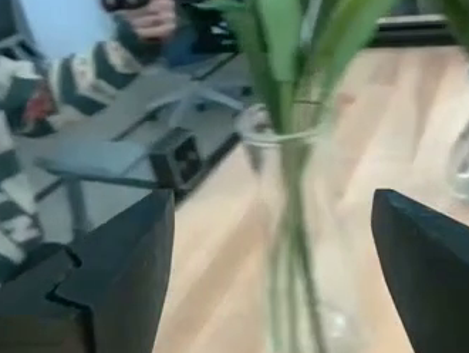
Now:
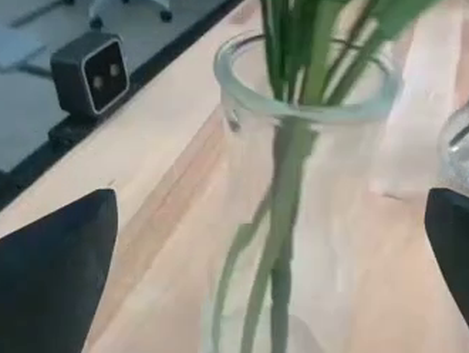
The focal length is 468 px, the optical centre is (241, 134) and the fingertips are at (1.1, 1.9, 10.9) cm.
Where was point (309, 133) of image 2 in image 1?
[298, 147]
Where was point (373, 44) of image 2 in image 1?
[325, 99]
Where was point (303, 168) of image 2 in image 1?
[302, 183]
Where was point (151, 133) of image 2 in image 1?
[224, 199]
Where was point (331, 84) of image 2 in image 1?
[304, 123]
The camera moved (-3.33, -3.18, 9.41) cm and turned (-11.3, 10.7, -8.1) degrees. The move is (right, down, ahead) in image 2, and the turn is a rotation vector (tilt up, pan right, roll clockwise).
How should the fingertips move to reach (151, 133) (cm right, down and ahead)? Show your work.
In image 1: (224, 199)
Lens distortion: small
With the camera's turn undone = (224, 199) rotated by (11.3, -10.7, 8.1) degrees = (133, 97)
Disparity in y = 97 - 133 = -36 px
Pixels from centre = 97 - 134 = -37 px
Depth = (focal length * move down - pixels from centre * move ahead) / disparity = (468 * (-3.18) - (-37) * 9.41) / (-36) = (-1488.24 - (-348.17)) / (-36) = -1140.07 / (-36) = 31.7 cm
Right of the camera = (x - centre x) * depth / focal length = (151 - 241) * 31.7 / 468 = -6.1 cm
Down from the camera = (y - centre y) * depth / focal length = (133 - 134) * 31.7 / 468 = -0.1 cm
From the fingertips = (right, down, depth) - fingertips = (-6.1, -0.1, 31.7) - (1.1, 1.9, 10.9) = (-7.2, -2.0, 20.8) cm
If I closed now, would that point be between the fingertips? no
